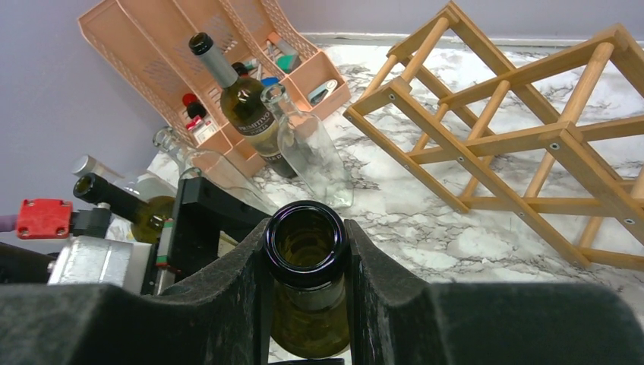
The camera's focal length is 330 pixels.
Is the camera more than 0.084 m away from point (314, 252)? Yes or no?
yes

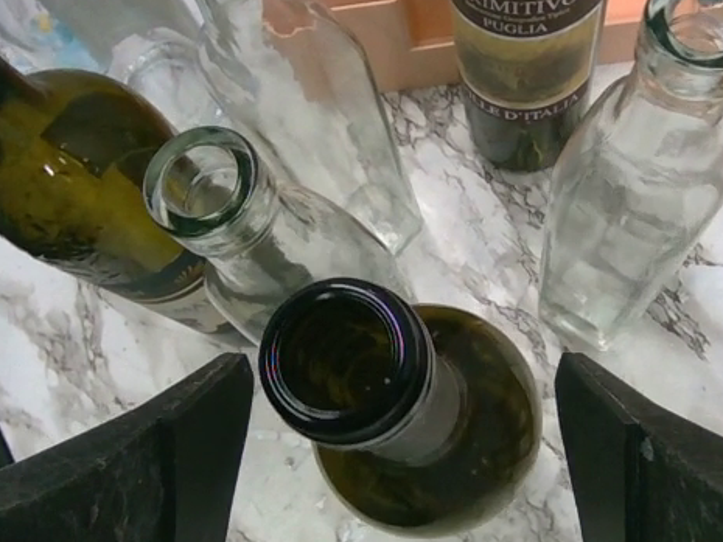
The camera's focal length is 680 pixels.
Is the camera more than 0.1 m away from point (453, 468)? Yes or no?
yes

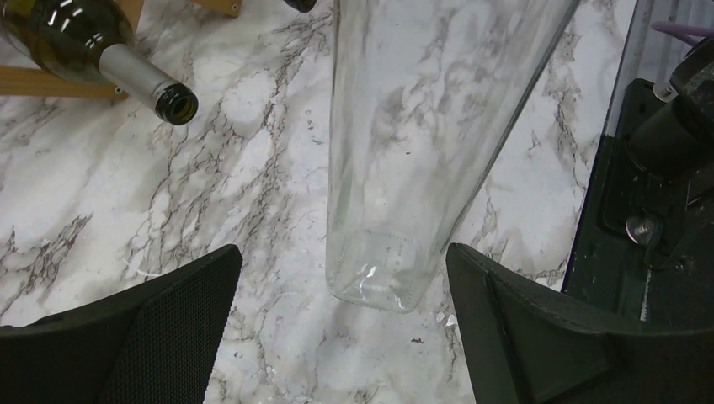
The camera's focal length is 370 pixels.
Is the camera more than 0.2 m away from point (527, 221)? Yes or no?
yes

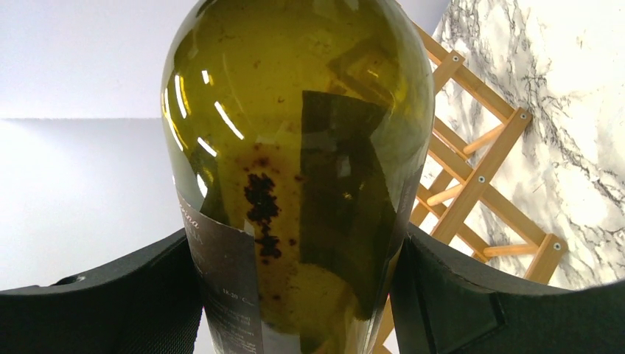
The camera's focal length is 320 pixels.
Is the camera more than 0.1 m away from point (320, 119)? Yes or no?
no

